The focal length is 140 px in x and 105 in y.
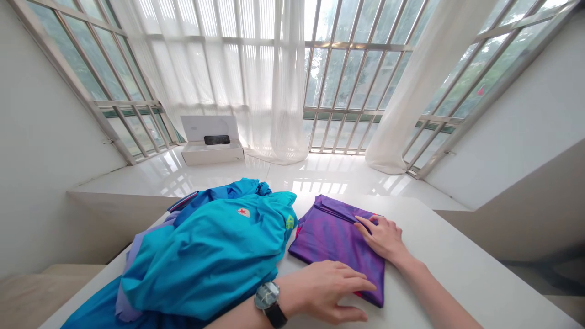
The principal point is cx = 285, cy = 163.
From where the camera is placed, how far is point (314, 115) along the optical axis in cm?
100.4

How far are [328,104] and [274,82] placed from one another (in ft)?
1.263

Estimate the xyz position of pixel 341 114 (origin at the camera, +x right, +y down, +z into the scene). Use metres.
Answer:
(0.398, -0.456, 0.997)

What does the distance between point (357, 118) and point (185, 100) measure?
1.194 meters

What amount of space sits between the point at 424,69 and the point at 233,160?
1.249 meters

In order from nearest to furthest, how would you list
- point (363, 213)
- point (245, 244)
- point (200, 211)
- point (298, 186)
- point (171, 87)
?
point (245, 244) < point (200, 211) < point (363, 213) < point (171, 87) < point (298, 186)

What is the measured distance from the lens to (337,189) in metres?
1.439

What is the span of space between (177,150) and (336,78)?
59.51 inches

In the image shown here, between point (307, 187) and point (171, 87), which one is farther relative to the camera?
point (307, 187)

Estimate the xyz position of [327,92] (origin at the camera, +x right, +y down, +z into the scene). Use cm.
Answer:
(27.7, -61.0, 91.9)

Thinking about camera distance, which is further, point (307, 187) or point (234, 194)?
point (307, 187)

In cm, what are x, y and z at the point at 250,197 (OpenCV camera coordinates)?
(-11.2, 14.6, 46.0)

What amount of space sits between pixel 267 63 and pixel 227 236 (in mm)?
1049

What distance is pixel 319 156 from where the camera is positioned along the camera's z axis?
1223 millimetres

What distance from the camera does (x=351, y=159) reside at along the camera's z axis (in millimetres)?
1198

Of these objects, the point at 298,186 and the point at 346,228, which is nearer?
the point at 346,228

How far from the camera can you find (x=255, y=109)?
3.054ft

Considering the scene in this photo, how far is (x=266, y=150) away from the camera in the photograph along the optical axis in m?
1.066

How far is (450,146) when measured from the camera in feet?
2.313

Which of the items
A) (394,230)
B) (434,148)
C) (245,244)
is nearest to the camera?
(245,244)

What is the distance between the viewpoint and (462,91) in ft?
2.133

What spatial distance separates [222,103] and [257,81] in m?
0.297

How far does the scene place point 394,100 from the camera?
84.0 cm
